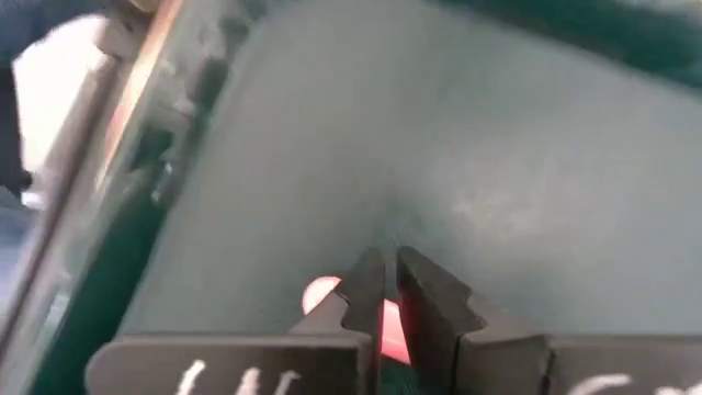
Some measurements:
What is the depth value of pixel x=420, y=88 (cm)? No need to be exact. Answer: 14 centimeters.
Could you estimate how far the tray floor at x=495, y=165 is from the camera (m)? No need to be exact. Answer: 0.13 meters.
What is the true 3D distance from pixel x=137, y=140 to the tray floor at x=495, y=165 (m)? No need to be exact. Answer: 0.14 meters.
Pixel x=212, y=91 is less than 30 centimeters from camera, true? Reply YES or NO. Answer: YES.
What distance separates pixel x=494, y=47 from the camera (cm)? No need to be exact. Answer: 13 centimeters.
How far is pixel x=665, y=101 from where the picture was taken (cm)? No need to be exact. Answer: 13 centimeters.
